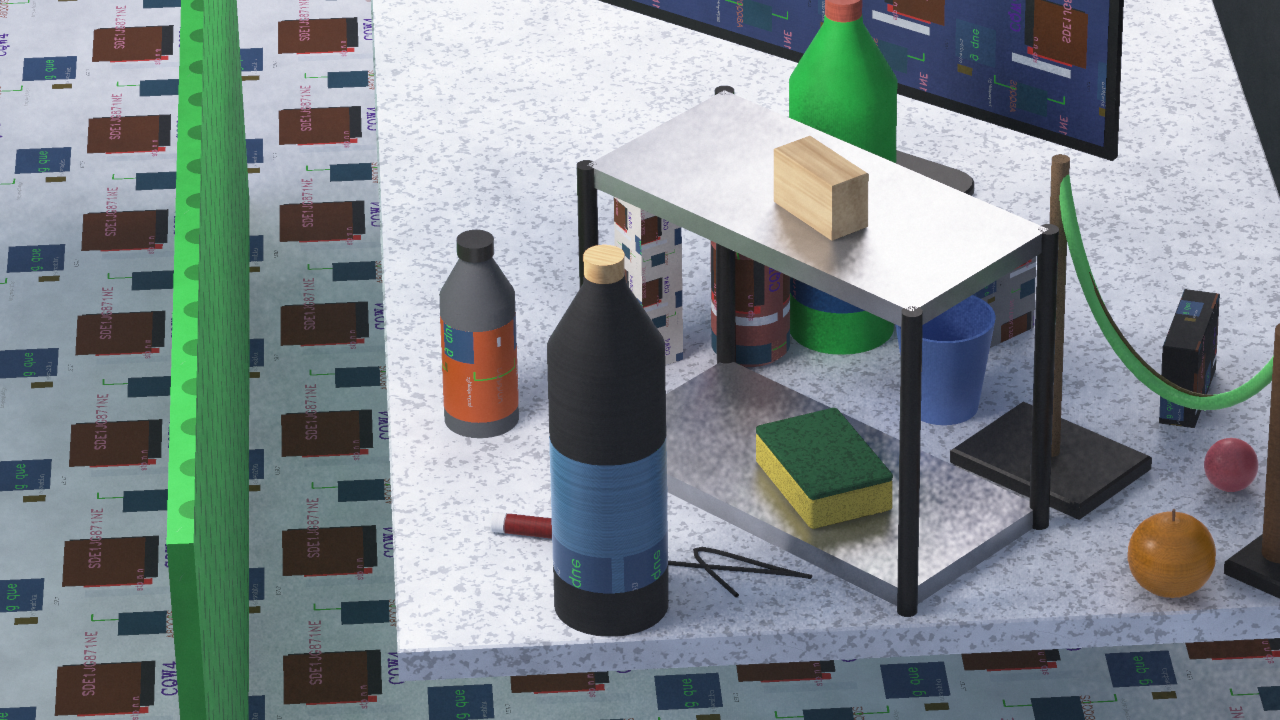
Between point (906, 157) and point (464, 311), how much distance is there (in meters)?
0.58

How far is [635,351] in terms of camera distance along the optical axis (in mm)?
3736

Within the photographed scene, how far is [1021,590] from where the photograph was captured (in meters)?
3.90

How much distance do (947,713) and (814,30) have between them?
0.78 m

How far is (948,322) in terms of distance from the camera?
13.518ft

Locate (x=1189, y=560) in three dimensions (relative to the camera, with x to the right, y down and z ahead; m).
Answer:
(0.417, 0.152, 3.850)

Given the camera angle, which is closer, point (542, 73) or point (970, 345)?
point (970, 345)

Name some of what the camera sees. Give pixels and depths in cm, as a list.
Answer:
- cup (954, 361): 405.7 cm
- ball (1231, 464): 398.3 cm

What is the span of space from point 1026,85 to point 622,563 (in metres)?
0.65

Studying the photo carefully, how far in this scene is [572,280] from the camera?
430.1 cm

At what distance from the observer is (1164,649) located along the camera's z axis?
488.2 cm

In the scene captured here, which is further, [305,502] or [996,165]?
[305,502]

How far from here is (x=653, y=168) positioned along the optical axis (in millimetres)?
3921

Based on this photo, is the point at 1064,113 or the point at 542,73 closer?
the point at 1064,113

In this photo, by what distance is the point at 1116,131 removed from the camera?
420.2 centimetres

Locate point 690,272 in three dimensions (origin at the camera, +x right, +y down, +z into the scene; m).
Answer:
(0.043, -0.074, 4.309)

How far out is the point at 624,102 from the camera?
14.973 ft

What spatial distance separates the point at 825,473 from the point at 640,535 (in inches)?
7.97
